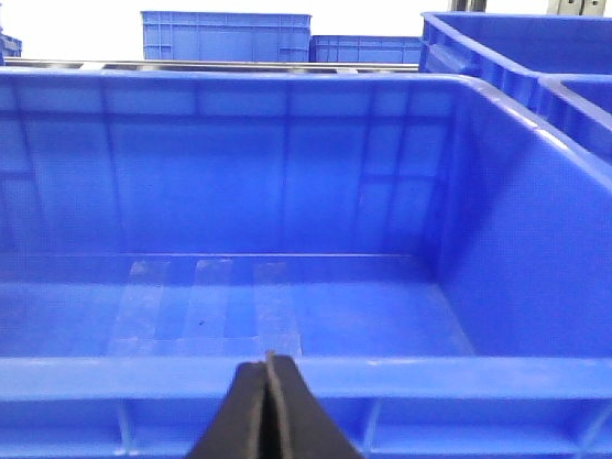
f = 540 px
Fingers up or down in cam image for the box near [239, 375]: up
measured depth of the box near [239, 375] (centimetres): 10
